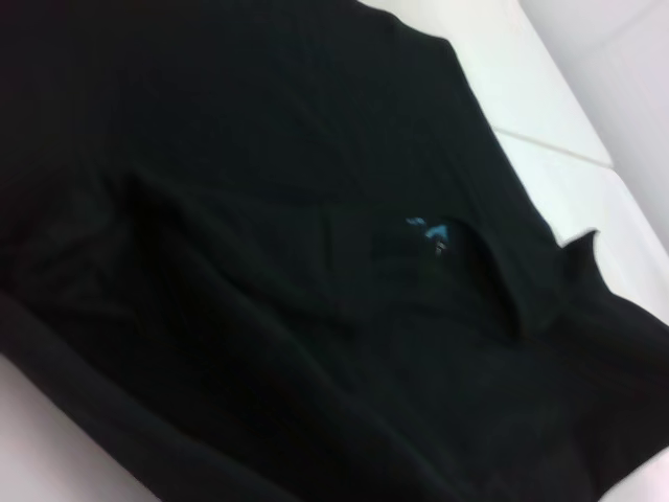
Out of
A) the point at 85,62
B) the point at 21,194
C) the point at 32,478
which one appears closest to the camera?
the point at 32,478

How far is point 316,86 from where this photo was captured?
1.341 ft

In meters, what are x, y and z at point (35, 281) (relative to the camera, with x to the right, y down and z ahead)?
(-0.097, 0.009, 0.213)

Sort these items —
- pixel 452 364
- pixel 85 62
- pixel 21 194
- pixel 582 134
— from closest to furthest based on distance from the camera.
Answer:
pixel 21 194 → pixel 85 62 → pixel 452 364 → pixel 582 134

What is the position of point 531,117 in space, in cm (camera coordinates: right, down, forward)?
(22.3, -14.9, 70.1)

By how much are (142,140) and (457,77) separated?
376 millimetres

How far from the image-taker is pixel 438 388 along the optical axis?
0.328 meters

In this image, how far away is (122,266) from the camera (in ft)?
0.779

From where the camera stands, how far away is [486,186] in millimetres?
496

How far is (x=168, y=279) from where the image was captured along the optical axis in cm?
24.5

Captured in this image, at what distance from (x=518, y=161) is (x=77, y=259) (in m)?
0.469

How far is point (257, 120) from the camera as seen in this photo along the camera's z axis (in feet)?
1.144

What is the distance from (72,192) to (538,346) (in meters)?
0.305

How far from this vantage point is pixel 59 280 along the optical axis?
0.218 m

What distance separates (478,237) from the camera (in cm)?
43.7

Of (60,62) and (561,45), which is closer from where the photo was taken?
(60,62)

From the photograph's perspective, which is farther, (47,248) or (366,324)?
(366,324)

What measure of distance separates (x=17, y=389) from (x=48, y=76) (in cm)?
13.6

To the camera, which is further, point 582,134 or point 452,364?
point 582,134

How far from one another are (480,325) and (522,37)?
23.59 inches

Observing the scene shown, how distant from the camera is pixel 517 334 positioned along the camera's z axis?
0.410 meters

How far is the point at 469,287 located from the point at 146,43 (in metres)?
0.235

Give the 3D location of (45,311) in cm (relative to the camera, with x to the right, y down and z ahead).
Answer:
(-9.2, 1.9, 21.1)
